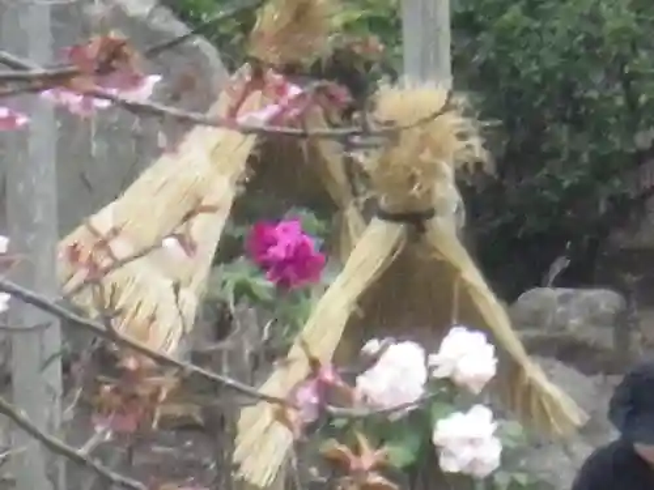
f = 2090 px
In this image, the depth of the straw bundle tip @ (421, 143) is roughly 4.0 m.
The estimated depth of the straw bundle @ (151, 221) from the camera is 3.8 m.
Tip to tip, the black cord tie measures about 0.1 m.
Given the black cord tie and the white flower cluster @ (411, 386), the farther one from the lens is the black cord tie.
